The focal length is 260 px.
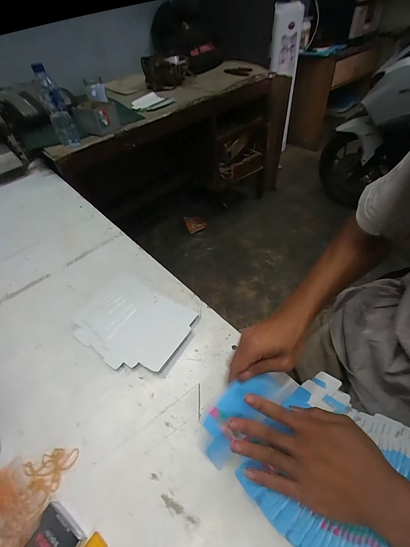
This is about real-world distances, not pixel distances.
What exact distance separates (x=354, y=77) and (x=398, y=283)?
6.870ft

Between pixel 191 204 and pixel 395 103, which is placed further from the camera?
pixel 191 204

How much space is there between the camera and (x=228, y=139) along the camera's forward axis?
4.275 feet

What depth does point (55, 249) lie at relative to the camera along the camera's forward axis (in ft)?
2.169

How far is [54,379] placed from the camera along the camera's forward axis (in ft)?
1.456

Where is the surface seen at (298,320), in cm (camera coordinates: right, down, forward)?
(12.9, 6.5, 35.5)

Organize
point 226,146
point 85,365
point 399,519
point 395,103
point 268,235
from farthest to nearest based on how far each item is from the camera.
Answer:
point 268,235 > point 226,146 > point 395,103 > point 85,365 > point 399,519

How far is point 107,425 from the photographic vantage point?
1.282 ft

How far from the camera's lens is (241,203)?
168.5 centimetres

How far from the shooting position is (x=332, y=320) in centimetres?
47.0

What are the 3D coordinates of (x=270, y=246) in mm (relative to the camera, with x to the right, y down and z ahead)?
(395, -162, 1555)

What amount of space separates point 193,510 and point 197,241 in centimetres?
136.4

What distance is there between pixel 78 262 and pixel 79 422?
14.29 inches

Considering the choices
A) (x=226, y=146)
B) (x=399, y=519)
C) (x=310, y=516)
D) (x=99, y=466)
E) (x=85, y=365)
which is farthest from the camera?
(x=226, y=146)

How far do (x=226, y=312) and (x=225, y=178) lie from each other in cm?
76.0

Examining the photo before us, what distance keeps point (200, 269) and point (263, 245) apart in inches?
16.12

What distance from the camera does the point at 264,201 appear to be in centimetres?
174.3

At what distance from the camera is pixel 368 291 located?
0.463 m

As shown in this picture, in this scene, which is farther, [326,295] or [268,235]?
[268,235]

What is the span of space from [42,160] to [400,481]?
1.237 metres

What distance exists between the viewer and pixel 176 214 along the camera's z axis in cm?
162.5

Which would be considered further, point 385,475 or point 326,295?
point 326,295

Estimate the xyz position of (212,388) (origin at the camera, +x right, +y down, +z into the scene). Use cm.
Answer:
(1.1, 18.3, 41.2)
